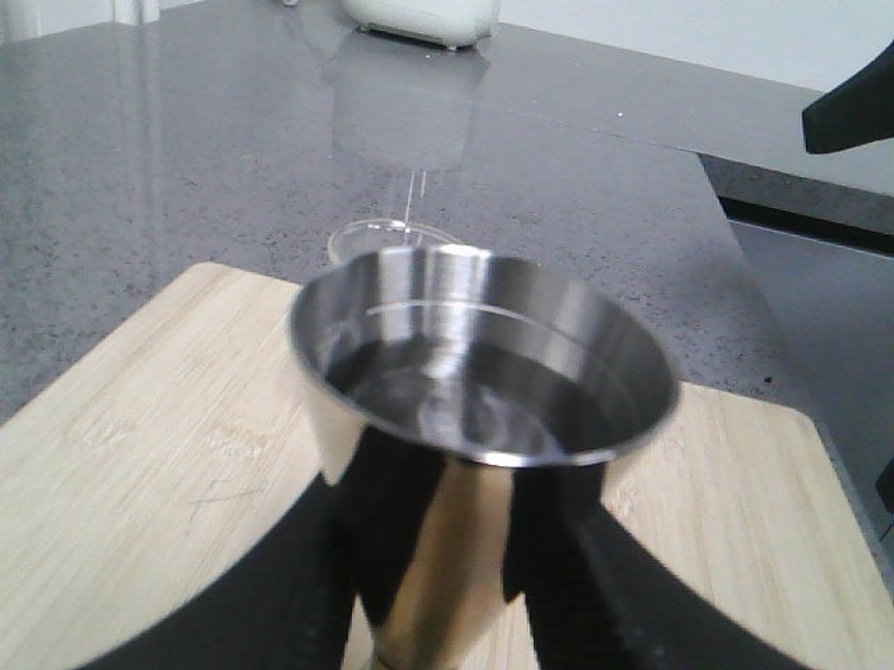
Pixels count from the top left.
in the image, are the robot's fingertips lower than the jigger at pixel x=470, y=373 Yes
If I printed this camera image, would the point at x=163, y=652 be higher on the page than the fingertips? No
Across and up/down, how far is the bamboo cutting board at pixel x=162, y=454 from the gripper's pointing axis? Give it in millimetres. Left by 86 millimetres / down by 46 millimetres
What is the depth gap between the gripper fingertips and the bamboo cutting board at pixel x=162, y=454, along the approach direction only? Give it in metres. About 0.088 metres
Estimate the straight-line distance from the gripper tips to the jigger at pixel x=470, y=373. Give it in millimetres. About 25 millimetres
